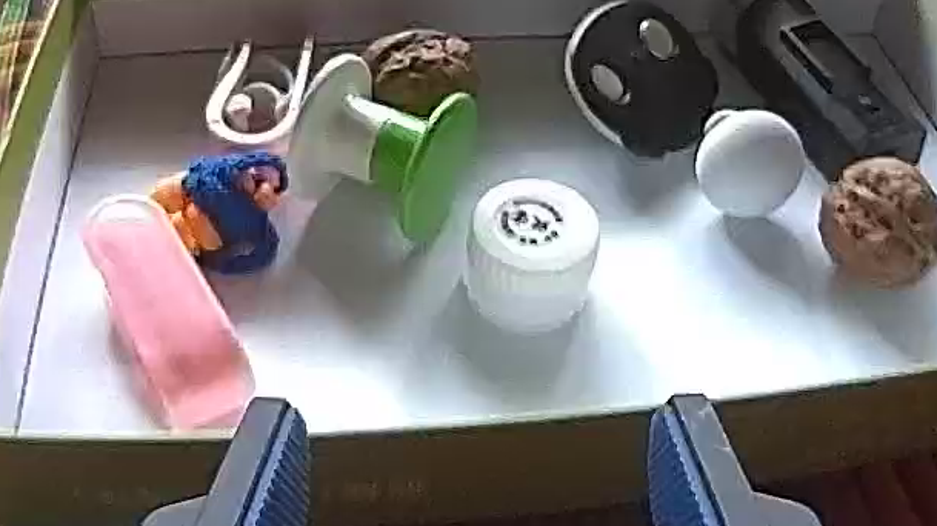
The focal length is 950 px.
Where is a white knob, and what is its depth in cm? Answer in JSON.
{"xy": [753, 165], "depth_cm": 21.0}
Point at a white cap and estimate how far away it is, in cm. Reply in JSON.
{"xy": [536, 248], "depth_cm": 18.7}
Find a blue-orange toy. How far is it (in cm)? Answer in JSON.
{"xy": [222, 206], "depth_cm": 19.5}
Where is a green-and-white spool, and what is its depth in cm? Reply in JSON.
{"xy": [396, 143], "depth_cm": 19.5}
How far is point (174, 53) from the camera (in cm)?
25.3
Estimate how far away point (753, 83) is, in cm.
25.5
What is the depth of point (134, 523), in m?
0.152
